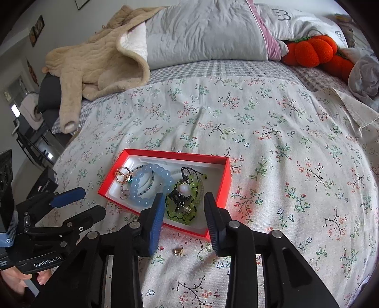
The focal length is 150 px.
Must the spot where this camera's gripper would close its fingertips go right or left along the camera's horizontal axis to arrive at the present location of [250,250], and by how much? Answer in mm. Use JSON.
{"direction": "right", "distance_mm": 29}

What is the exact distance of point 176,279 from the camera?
0.443 feet

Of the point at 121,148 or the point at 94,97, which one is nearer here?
the point at 121,148

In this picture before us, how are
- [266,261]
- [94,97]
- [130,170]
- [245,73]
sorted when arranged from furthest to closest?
[94,97] > [245,73] > [130,170] > [266,261]

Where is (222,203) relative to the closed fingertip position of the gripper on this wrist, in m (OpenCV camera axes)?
(0.042, 0.015, 0.031)

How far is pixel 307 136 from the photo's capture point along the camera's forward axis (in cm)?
20.7

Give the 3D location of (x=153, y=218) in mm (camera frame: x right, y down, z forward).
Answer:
(-19, 36, 84)

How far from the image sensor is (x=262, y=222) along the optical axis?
154mm

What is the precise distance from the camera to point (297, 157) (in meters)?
0.190

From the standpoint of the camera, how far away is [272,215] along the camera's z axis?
15.7 cm

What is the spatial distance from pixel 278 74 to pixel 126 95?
1.760 feet

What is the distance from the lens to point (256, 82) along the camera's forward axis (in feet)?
1.056

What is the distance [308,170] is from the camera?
173 mm

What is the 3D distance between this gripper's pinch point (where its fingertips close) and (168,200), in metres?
0.047

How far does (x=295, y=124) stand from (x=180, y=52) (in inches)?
22.86

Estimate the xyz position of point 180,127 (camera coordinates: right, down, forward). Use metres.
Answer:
(-0.010, -0.074, 0.327)

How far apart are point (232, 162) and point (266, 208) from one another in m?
0.092

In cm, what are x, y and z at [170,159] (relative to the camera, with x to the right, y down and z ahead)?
(-2.1, -0.1, 20.9)

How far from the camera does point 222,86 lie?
0.354 m

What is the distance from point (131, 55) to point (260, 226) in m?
0.660

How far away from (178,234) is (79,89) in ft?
3.413

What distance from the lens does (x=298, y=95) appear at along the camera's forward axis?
10.58 inches

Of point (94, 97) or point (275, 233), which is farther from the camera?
point (94, 97)

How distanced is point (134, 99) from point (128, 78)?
0.192 m

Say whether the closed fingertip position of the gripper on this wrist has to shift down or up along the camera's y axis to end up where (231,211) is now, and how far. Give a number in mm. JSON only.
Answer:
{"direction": "down", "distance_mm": 32}

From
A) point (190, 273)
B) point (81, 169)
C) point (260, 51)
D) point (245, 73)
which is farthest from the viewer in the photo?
point (260, 51)

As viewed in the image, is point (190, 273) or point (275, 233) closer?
point (275, 233)
